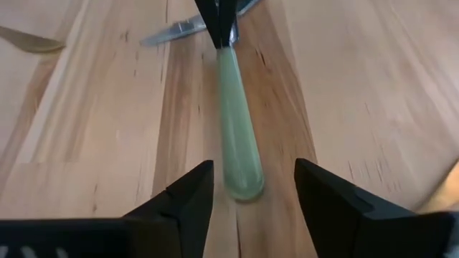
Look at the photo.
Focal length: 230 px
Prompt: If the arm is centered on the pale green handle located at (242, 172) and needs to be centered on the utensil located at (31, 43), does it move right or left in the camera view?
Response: Left.

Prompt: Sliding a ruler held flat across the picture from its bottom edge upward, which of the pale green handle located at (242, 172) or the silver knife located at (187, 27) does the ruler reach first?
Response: The pale green handle.

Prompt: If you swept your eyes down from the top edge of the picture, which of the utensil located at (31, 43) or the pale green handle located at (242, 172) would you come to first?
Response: The utensil.

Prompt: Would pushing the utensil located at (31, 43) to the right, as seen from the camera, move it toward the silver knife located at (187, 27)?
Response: Yes.

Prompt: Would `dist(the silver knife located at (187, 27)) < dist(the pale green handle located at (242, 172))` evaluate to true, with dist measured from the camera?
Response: No.

